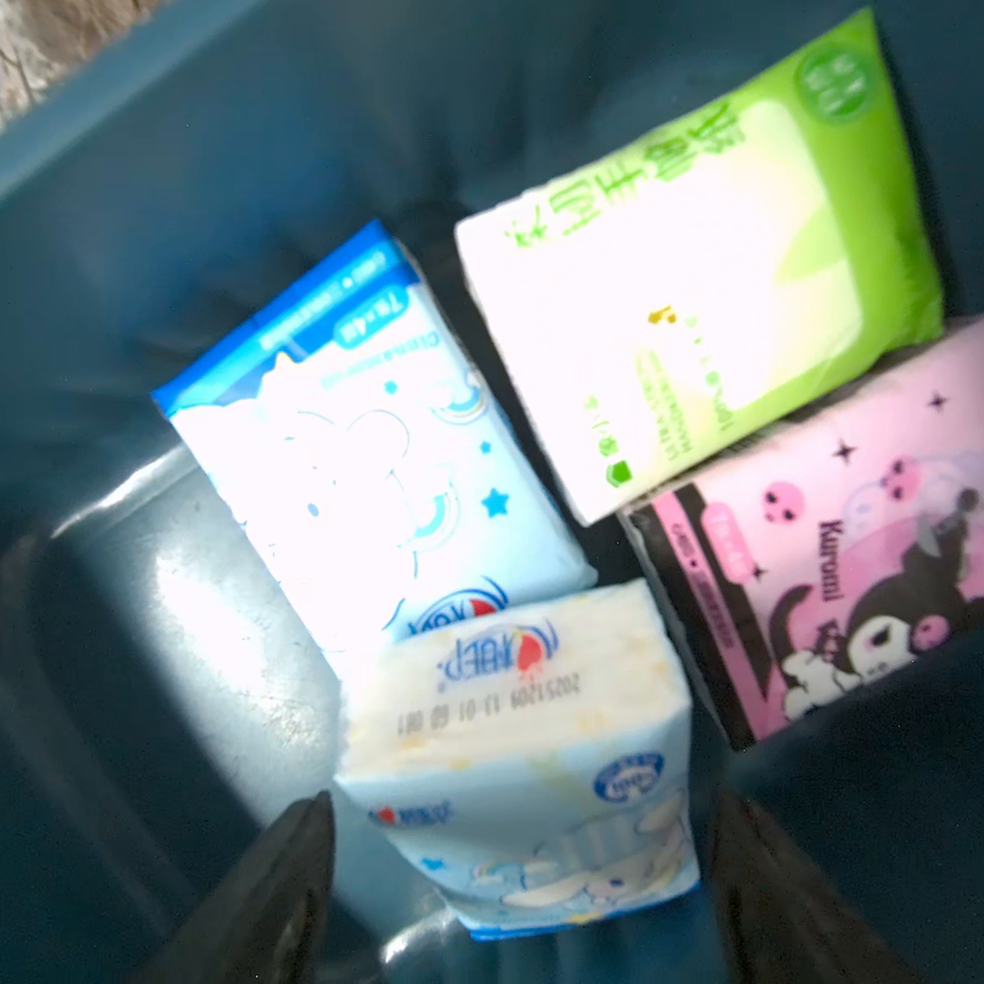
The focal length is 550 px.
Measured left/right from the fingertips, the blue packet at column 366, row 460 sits twenty-eight millimetres left.
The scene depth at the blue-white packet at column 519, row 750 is eighty millimetres.
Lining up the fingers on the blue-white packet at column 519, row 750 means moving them zero millimetres right and twenty-two millimetres up.
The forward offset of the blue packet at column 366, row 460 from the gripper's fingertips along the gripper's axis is thirty millimetres.
